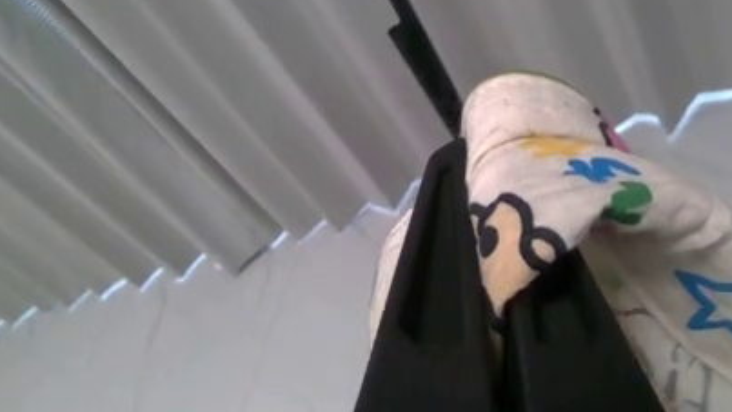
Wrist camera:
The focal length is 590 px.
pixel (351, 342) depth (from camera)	1.475 metres
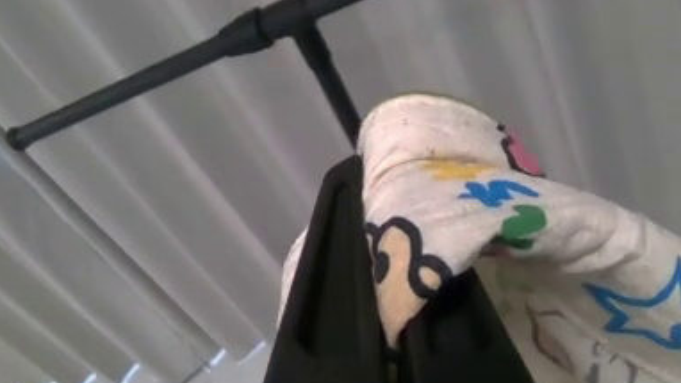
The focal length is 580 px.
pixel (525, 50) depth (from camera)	1.145 metres
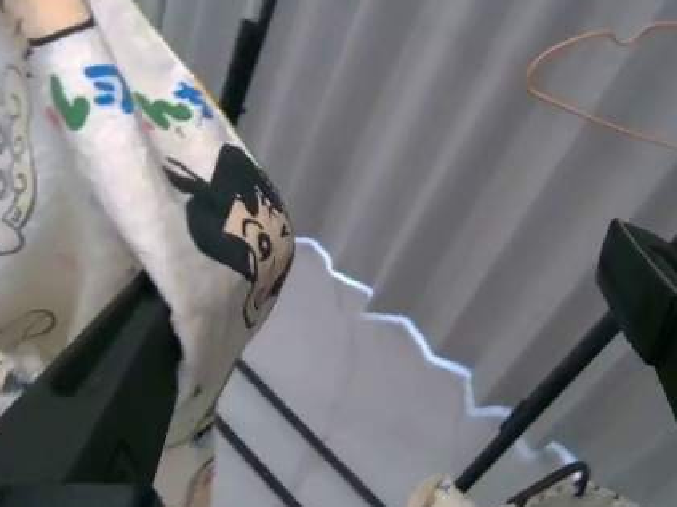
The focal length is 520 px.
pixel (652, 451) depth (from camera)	1.211 metres
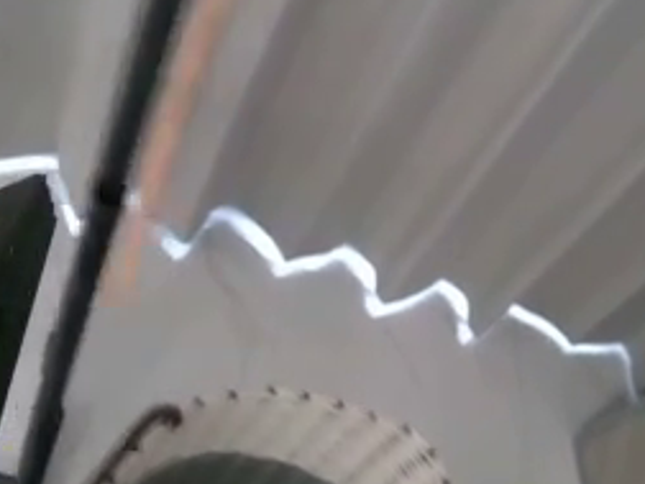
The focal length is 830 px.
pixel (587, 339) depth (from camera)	1.689 metres
